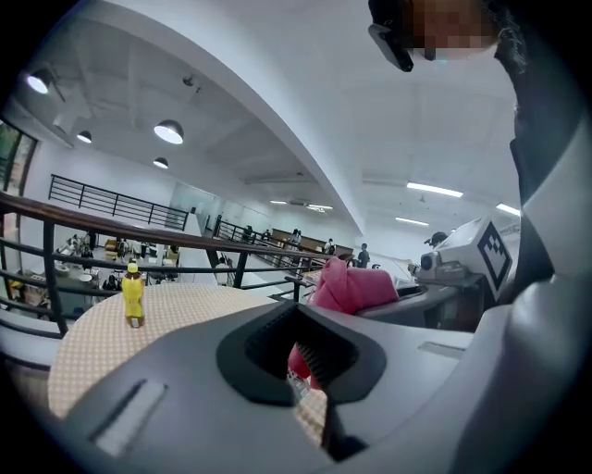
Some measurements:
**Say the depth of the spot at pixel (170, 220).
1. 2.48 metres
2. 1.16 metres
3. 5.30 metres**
3

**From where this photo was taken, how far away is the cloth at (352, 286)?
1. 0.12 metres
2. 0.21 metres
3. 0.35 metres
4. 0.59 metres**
1

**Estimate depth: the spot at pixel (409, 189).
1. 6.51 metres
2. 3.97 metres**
2

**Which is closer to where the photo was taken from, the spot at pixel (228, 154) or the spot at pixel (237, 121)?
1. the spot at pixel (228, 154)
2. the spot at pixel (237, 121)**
2

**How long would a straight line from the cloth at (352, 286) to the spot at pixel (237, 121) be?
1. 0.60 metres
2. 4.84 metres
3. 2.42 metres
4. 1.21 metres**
2

